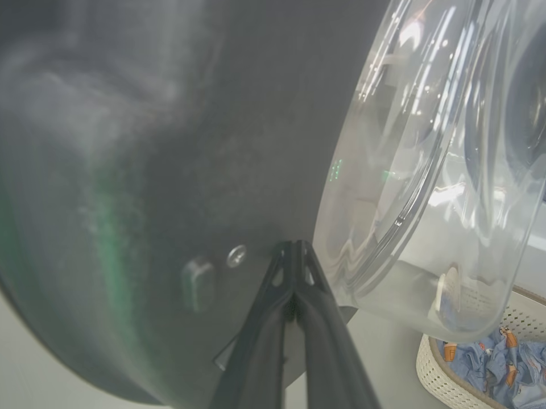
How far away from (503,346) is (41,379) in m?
0.778

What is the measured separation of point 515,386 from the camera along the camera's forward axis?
40.3cm

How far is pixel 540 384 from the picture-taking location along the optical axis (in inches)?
15.60

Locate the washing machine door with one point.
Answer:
(137, 142)

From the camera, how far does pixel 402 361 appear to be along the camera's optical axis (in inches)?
20.15

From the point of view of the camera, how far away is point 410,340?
537mm

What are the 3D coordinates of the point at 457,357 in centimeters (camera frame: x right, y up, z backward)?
(31.3, -26.1, -44.6)

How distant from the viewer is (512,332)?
1.479 feet

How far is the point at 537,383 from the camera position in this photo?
0.397 m

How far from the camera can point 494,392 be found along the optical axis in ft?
1.372

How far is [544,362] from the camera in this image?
409 mm

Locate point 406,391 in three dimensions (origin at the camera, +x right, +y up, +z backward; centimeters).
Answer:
(23.7, -33.4, -47.6)
